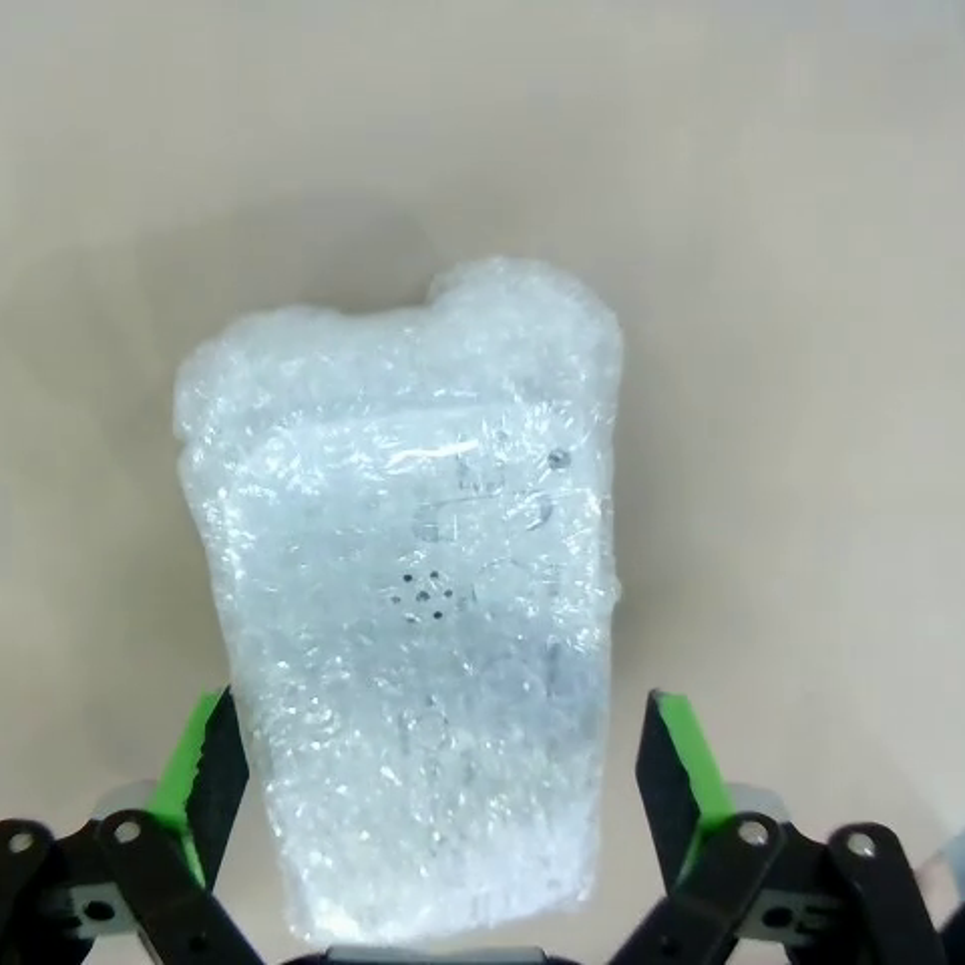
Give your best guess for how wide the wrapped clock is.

76 mm

